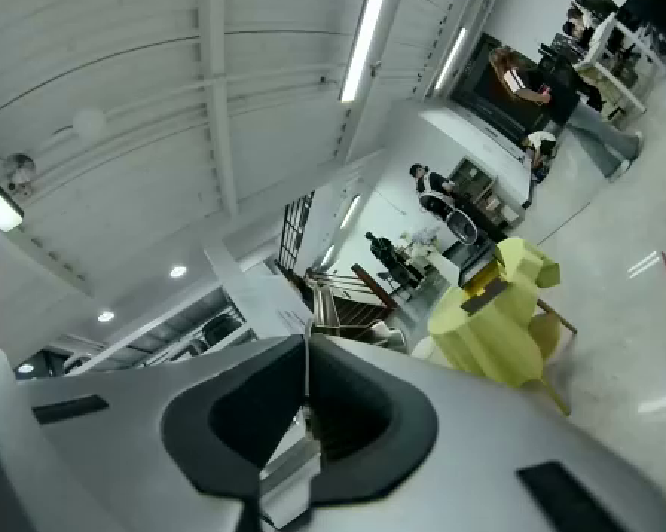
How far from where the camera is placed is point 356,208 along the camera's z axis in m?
5.990

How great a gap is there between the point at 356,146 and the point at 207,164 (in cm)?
292.2

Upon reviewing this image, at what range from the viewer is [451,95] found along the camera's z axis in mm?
4787

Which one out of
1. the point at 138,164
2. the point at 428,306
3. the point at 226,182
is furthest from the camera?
the point at 428,306

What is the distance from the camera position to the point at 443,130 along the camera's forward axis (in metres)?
3.408

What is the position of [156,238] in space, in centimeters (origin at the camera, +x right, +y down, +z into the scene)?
(-211.4, -26.3, 221.6)

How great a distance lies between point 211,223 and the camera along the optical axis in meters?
2.584

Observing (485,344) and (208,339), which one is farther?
(208,339)

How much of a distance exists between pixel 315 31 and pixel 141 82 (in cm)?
170.0

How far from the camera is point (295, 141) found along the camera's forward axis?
2.668 metres

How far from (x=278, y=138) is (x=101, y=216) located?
2161 mm

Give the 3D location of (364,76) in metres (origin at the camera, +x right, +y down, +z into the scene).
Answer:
(0.508, -2.552, 2.403)

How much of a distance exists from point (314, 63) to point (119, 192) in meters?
2.408

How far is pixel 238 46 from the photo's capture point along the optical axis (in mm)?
1185

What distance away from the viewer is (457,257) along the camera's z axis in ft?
12.782

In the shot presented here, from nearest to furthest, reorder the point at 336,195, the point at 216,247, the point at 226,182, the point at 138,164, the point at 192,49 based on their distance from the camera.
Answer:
the point at 192,49, the point at 138,164, the point at 226,182, the point at 216,247, the point at 336,195

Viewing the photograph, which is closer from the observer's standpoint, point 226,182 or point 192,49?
point 192,49

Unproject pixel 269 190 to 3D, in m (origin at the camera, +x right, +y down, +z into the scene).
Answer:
(-0.920, -1.087, 3.052)

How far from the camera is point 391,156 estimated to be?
173.11 inches

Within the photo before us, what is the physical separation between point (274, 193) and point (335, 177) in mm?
1231

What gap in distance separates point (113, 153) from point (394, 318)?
4.649 m

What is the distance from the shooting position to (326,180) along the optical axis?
3.598m
